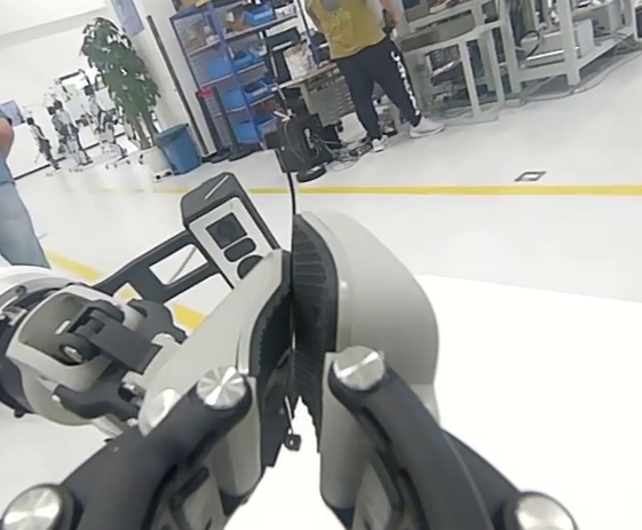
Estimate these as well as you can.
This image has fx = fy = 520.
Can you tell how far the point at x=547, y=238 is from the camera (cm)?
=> 214
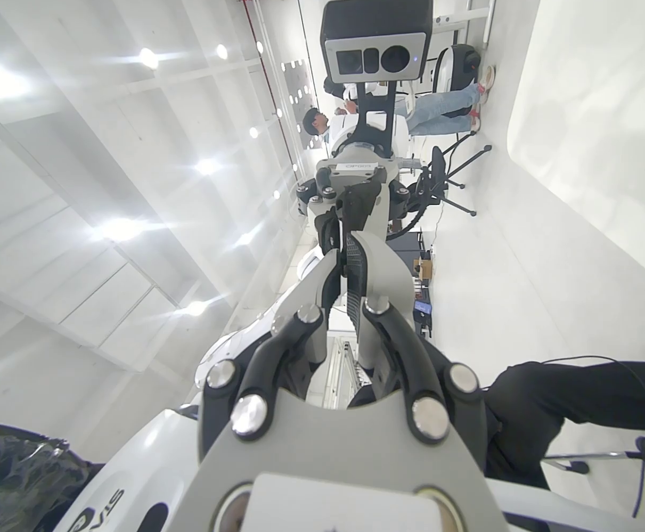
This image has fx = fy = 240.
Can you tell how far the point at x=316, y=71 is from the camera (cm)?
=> 529
